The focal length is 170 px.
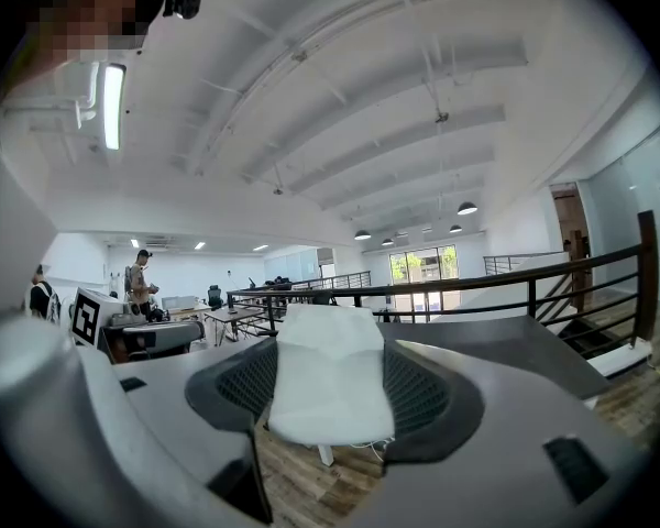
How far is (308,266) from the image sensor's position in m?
6.56

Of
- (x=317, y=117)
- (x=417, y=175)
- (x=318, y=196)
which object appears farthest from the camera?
(x=318, y=196)

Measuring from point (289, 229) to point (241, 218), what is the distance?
1.55 metres

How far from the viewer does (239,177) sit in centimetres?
373.8

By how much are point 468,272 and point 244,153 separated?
8.89m

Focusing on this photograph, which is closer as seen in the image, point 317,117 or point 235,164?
point 317,117

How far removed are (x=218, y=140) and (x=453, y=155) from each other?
5.37m

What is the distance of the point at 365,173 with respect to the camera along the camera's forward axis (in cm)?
440.6

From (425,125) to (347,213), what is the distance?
4542 millimetres

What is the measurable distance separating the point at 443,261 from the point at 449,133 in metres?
5.39

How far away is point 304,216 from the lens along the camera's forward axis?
553.0cm

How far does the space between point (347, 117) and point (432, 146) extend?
244.8 cm

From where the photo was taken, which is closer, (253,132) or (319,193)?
(253,132)

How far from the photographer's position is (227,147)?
2.63 meters

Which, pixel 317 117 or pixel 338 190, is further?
pixel 338 190

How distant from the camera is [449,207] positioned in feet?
19.24

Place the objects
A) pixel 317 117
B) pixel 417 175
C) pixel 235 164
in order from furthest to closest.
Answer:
pixel 417 175
pixel 235 164
pixel 317 117

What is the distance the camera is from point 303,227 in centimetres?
546.8

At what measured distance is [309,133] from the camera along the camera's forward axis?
2605mm

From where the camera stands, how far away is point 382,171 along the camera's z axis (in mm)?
4316

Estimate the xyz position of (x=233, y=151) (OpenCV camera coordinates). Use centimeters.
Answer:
(-199.9, -231.5, 277.8)

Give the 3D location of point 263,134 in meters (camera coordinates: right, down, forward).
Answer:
(-1.278, -2.450, 2.577)

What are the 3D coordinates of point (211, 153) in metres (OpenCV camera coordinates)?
(-2.191, -2.022, 2.362)
